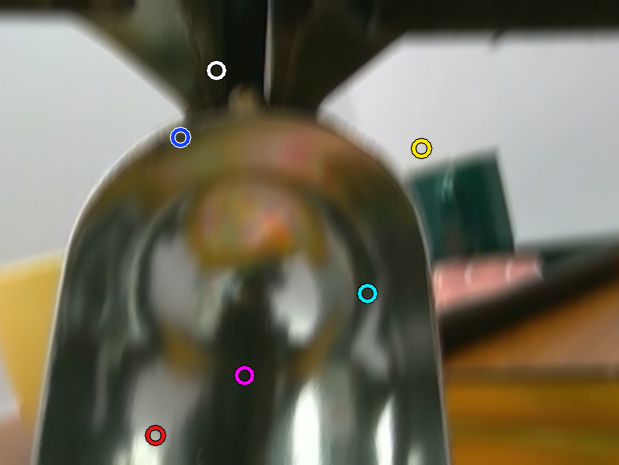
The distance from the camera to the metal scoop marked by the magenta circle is 94 mm.
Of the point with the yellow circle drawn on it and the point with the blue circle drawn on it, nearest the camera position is the point with the blue circle drawn on it.
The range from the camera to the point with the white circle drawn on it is 88 mm.
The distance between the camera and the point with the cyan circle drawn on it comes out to 99 mm.
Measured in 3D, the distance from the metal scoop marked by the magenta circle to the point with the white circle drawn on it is 46 mm.
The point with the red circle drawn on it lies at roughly 89 mm from the camera.
